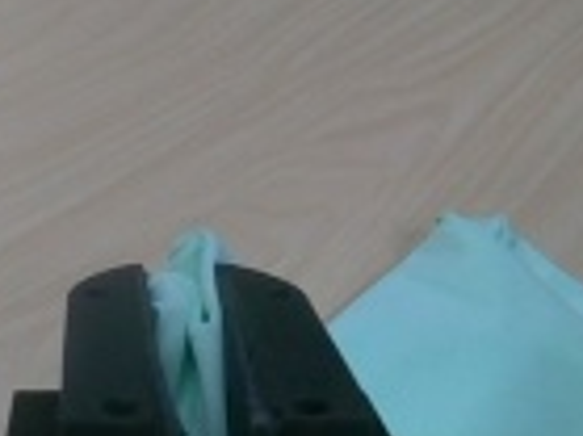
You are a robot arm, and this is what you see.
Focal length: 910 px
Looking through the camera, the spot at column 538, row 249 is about 36.0 cm away.
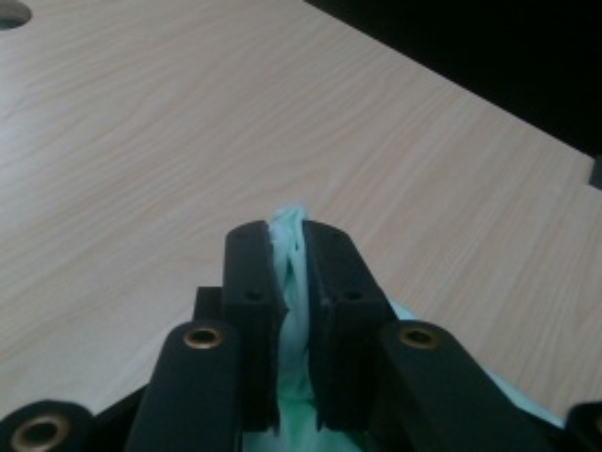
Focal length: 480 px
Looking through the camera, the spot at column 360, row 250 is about 28.5 cm away.
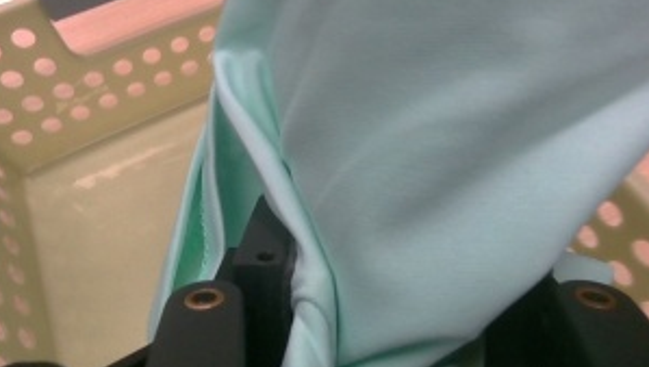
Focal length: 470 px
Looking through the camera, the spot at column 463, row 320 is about 7.5 cm away.
